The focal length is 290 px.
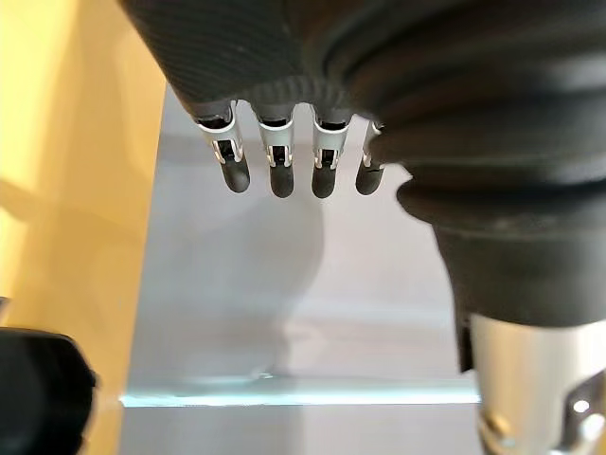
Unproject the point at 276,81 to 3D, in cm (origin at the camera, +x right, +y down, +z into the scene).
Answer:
(-1.1, -4.5, 8.4)

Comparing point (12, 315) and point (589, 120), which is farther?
point (12, 315)

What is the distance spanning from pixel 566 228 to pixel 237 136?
0.132 meters

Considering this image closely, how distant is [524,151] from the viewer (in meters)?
0.049

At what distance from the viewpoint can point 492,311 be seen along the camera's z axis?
0.065m

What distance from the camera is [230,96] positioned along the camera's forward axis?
96 mm

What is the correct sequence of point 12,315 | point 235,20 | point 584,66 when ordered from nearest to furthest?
point 584,66 → point 235,20 → point 12,315

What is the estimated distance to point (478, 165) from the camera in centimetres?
5.4

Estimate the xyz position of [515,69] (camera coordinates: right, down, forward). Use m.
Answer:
(0.032, -0.027, 0.046)

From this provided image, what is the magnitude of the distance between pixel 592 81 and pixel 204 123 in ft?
0.406

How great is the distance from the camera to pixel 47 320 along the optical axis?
0.177 meters

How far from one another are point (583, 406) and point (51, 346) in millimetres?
227

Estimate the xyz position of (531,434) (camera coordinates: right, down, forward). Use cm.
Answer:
(5.3, 4.8, 7.0)

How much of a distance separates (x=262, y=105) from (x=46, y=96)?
0.537 feet

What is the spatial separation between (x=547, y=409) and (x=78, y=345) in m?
0.246

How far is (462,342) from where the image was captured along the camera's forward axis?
0.078m

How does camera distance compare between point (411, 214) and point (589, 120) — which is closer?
point (589, 120)

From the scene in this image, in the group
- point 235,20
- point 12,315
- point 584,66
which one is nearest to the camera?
point 584,66

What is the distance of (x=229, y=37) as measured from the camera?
0.071 meters

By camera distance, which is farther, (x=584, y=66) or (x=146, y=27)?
(x=146, y=27)

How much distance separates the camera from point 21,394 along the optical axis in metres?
0.143

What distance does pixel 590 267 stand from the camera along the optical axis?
0.051 m
